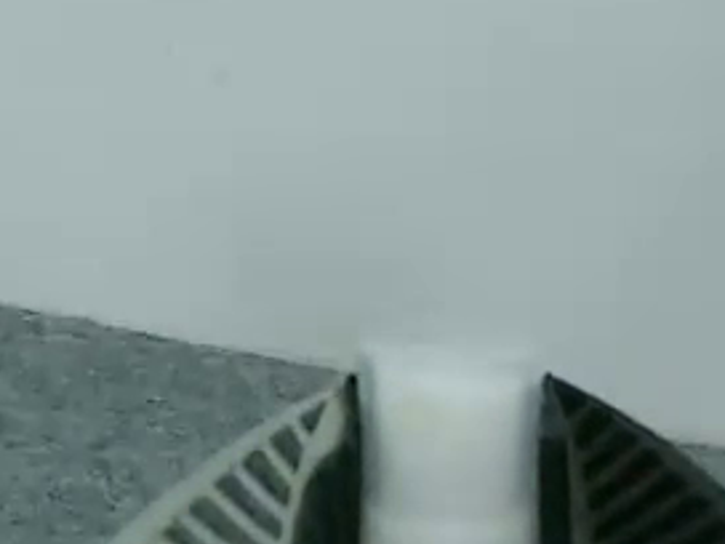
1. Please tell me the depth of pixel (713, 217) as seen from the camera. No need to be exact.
From where the picture was taken, pixel (713, 217) is about 491mm away.
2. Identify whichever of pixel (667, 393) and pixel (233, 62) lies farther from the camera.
As for pixel (667, 393) and pixel (233, 62), the farther away is pixel (667, 393).
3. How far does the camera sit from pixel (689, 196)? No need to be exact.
The depth at pixel (689, 196) is 485mm.
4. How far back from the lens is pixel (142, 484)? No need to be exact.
Looking through the camera, pixel (142, 484) is about 418mm away.
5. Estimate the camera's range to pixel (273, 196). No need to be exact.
The camera is separated from pixel (273, 196) by 484mm.
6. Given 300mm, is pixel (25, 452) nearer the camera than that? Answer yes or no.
no
